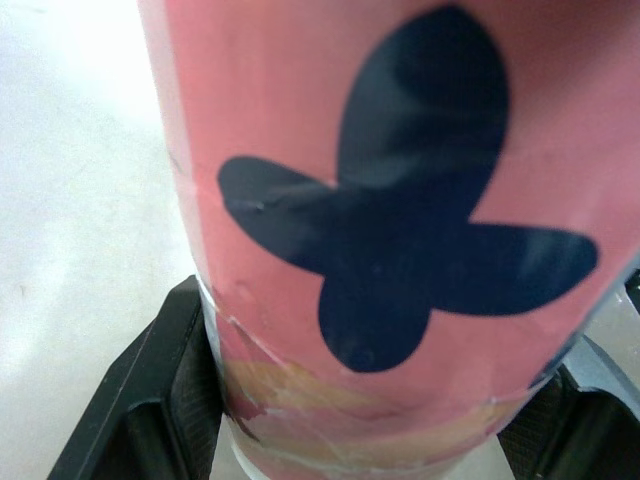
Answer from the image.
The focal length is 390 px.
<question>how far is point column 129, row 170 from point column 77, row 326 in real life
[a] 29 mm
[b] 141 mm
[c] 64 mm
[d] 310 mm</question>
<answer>c</answer>
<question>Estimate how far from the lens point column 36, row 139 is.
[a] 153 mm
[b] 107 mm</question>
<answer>a</answer>
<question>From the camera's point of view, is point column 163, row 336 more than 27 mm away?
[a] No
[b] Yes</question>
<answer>b</answer>
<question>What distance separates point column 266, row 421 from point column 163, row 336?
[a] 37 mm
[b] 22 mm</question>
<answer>b</answer>
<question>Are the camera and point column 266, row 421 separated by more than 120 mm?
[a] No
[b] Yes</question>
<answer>a</answer>
